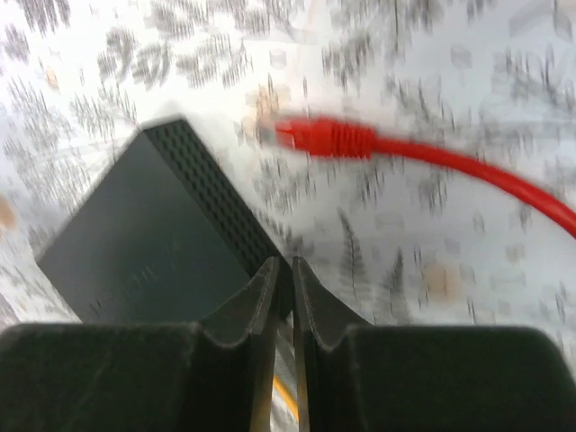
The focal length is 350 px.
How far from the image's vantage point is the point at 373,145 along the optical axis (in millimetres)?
124

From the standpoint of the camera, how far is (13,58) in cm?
19.4

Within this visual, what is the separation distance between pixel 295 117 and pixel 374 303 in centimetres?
8.5

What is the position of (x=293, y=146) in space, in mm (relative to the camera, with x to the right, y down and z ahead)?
(2, -29, 139)

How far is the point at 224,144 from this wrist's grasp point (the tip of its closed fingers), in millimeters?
59

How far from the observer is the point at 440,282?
0.14m

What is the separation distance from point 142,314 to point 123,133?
0.10 meters

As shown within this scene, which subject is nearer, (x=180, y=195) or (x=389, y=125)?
(x=389, y=125)

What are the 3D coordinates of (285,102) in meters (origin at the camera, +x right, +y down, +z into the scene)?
(-0.001, -0.045, 0.133)

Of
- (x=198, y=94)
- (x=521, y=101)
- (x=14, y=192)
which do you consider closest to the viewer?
(x=521, y=101)

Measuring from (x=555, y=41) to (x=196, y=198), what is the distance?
5.22 inches

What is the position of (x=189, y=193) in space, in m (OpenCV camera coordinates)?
(-0.043, -0.012, 0.154)

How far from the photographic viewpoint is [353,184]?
13.5 cm

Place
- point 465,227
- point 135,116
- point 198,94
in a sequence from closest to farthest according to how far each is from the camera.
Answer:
point 465,227 → point 198,94 → point 135,116

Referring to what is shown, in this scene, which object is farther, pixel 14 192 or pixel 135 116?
pixel 14 192

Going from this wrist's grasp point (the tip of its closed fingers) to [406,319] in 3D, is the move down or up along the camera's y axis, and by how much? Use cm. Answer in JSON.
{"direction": "down", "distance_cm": 2.3}

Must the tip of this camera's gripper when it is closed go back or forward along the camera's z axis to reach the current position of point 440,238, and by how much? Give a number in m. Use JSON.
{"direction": "back", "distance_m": 0.021}

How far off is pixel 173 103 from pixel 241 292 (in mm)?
99

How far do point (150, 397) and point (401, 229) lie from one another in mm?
114

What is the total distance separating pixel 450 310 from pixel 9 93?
0.27 meters

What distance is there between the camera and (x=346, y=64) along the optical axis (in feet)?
0.39

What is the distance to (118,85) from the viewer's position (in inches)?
6.59

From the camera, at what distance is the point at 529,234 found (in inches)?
4.51

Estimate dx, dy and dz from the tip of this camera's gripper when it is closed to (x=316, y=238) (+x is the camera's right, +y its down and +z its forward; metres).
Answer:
(0.013, -0.011, 0.004)

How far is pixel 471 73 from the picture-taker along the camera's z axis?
104mm

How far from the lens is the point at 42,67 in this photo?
186 millimetres

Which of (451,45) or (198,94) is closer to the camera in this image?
(451,45)
